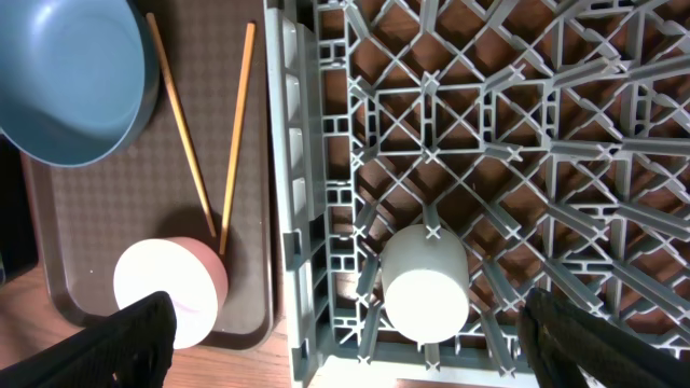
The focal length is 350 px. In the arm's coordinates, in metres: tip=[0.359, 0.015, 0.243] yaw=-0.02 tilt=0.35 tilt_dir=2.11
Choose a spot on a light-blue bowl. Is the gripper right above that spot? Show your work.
Light-blue bowl: at (80, 70)
Going straight down, the gripper lands at: (392, 193)
Error right in the image ≈ -0.346 m
Error up in the image ≈ 0.127 m
Image right, in the arm's axes = (cos(yaw), sin(yaw)) = (cos(-0.02), sin(-0.02)) = (1.000, -0.020)
Image up, in the arm's axes = (-sin(yaw), cos(yaw)) = (0.020, 1.000)
Move = error right * image right + error up * image up = -0.346 * (1.000, -0.020) + 0.127 * (0.020, 1.000) = (-0.343, 0.134) m
New position = tip + move = (0.359, 0.015) + (-0.343, 0.134) = (0.016, 0.149) m
Distance to move = sqrt((-0.343)^2 + 0.134^2) = 0.368 m
Lined up (within 0.02 m)? 0.368 >= 0.02, so no
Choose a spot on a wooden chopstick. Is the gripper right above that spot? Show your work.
Wooden chopstick: at (168, 80)
Going straight down, the gripper lands at: (392, 193)
Error right in the image ≈ -0.233 m
Error up in the image ≈ 0.112 m
Image right, in the arm's axes = (cos(yaw), sin(yaw)) = (cos(-0.02), sin(-0.02)) = (1.000, -0.020)
Image up, in the arm's axes = (-sin(yaw), cos(yaw)) = (0.020, 1.000)
Move = error right * image right + error up * image up = -0.233 * (1.000, -0.020) + 0.112 * (0.020, 1.000) = (-0.231, 0.117) m
New position = tip + move = (0.359, 0.015) + (-0.231, 0.117) = (0.128, 0.132) m
Distance to move = sqrt((-0.231)^2 + 0.117^2) = 0.259 m
Lined up (within 0.02 m)? 0.259 >= 0.02, so no
